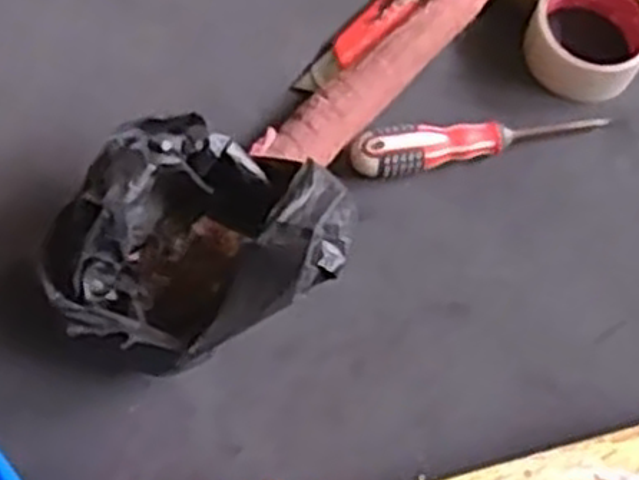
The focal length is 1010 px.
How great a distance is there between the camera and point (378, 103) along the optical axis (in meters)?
0.682

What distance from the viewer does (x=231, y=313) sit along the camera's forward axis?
0.571 meters

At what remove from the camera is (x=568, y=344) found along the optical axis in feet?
2.196

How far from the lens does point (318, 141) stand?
2.184ft

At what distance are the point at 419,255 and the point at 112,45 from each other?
0.268m

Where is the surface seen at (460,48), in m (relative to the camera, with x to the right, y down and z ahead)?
(0.102, -0.139, 0.717)

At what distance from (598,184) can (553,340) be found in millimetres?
118

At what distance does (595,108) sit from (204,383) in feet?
1.075

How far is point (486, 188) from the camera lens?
0.695 meters

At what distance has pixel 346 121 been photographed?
0.675 m

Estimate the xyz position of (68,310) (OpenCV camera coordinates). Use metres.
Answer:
(-0.146, 0.040, 0.594)

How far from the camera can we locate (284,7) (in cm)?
73.7

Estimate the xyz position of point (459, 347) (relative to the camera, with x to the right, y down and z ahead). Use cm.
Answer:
(9.2, 7.0, 67.0)

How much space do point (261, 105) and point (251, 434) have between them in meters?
0.227

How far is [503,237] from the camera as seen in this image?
0.690 metres

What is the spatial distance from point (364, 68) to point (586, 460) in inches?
11.26

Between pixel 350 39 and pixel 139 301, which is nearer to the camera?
pixel 139 301

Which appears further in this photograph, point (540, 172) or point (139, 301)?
point (540, 172)

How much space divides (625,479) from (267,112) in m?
0.332

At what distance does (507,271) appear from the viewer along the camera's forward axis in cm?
68.5

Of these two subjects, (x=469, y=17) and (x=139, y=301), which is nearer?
(x=139, y=301)
